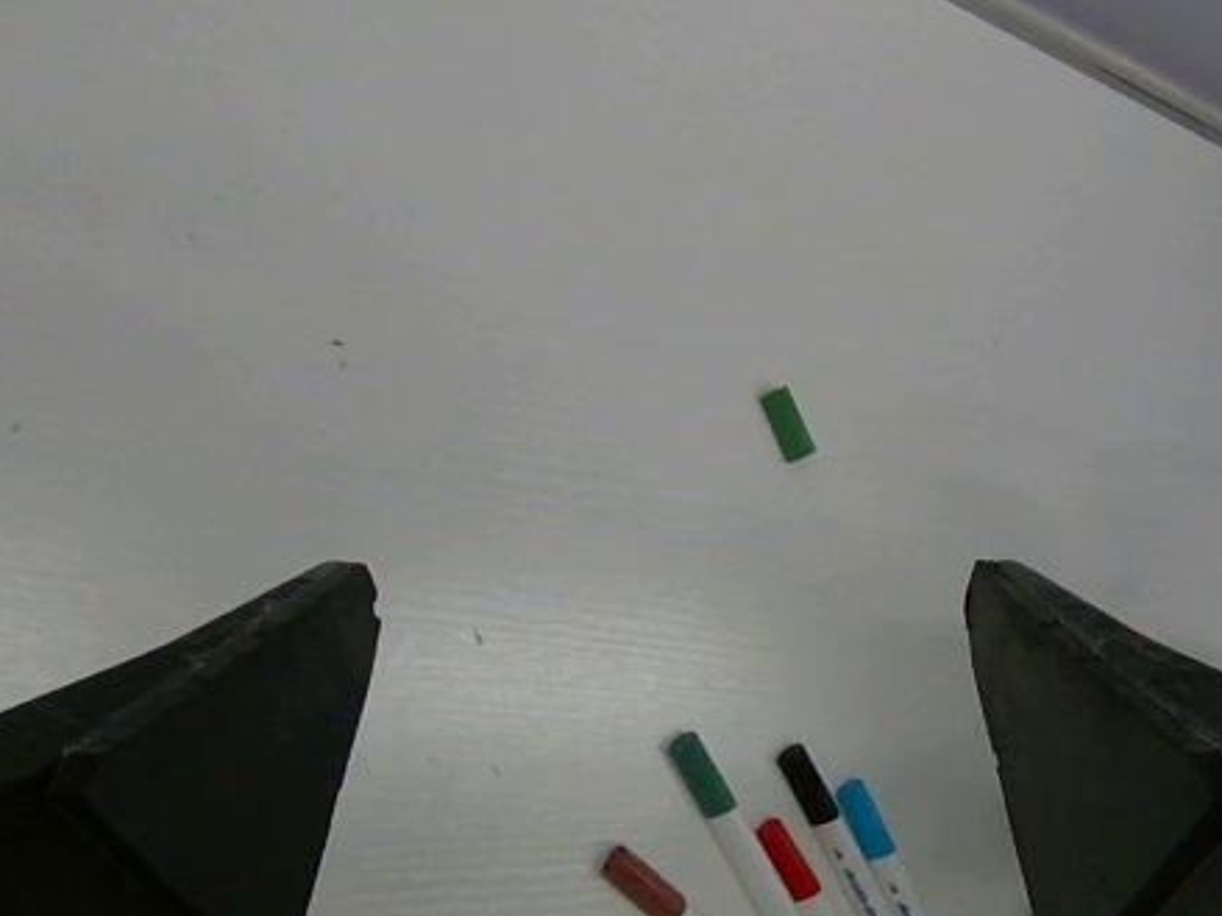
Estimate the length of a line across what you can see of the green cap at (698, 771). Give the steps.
Actual span ≈ 3.2 cm
Endpoints: (678, 735), (722, 812)
Span in the image = √((722 − 678)² + (812 − 735)²) = 89 px
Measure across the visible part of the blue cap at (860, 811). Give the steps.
Actual span ≈ 3.1 cm
Endpoints: (847, 782), (881, 855)
Span in the image = √((881 − 847)² + (855 − 782)²) = 81 px
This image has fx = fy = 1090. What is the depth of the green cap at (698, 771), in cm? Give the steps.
Depth = focal length × actual span / span in the image = 1090 × 3.2 / 89 = 39.2 cm
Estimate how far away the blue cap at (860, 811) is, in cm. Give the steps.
Depth = focal length × actual span / span in the image = 1090 × 3.1 / 81 = 41.7 cm
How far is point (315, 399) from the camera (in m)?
0.348
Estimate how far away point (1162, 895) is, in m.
0.087
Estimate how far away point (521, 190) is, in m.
0.408
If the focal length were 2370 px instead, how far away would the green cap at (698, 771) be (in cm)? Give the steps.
Depth = focal length × actual span / span in the image = 2370 × 3.2 / 89 = 85.2 cm
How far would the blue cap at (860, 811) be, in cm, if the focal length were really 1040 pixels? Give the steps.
Depth = focal length × actual span / span in the image = 1040 × 3.1 / 81 = 39.8 cm
